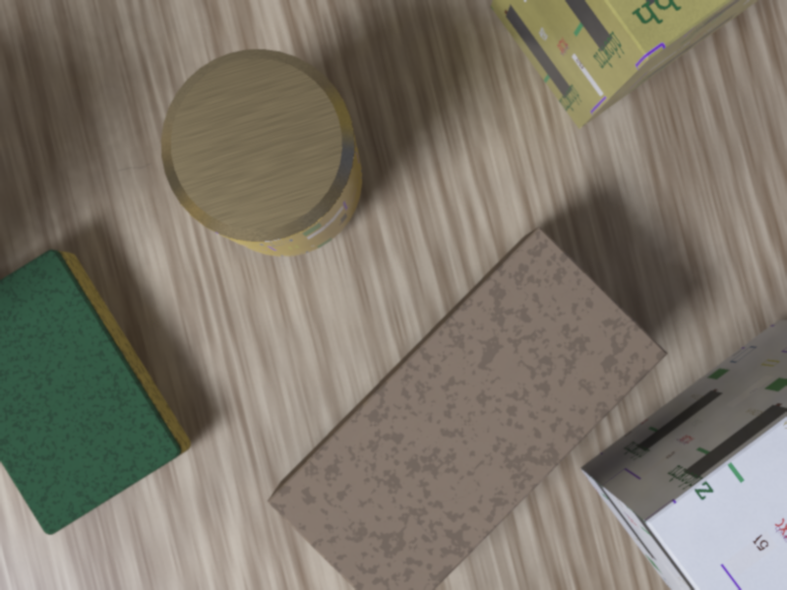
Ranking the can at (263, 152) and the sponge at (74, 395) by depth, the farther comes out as the sponge.
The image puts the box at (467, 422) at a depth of 52.7 centimeters.
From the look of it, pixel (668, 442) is 51.8 centimeters from the camera.
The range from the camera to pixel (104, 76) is 59.4 centimeters.
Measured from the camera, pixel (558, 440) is 52.7 centimeters away.
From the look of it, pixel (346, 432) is 52.7 centimeters from the camera.
